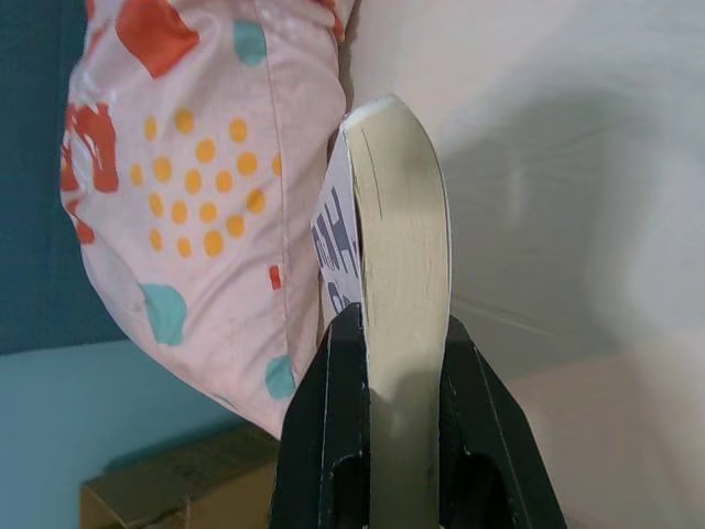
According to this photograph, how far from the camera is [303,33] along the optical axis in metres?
0.31

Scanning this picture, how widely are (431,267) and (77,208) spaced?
0.43m

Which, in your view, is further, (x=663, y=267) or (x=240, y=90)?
(x=240, y=90)

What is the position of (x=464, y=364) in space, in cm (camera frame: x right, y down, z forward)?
(1.9, 1.8, 7.5)

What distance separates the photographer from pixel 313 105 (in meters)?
0.32

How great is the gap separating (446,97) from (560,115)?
74mm

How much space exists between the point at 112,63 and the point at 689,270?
380mm

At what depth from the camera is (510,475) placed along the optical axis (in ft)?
0.20

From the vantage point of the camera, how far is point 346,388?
7.0 cm

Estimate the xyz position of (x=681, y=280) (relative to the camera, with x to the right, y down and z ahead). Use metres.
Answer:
(0.130, 0.010, 0.177)

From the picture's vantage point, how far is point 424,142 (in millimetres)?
74

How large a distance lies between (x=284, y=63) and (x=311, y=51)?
0.91 inches

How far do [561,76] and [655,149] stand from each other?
61 mm

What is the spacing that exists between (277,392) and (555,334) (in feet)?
0.65

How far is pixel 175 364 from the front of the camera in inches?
12.95

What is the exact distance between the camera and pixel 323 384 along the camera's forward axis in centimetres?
7.3

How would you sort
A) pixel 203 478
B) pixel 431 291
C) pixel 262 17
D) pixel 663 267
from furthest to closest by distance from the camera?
pixel 203 478 → pixel 262 17 → pixel 663 267 → pixel 431 291

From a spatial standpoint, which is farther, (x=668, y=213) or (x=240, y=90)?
(x=240, y=90)

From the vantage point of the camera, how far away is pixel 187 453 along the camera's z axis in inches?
35.27

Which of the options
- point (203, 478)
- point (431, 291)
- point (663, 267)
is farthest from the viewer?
point (203, 478)

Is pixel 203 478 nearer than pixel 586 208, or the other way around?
pixel 586 208

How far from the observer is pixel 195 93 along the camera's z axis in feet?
0.97

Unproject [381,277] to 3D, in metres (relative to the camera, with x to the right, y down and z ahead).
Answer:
(0.004, 0.003, 0.070)
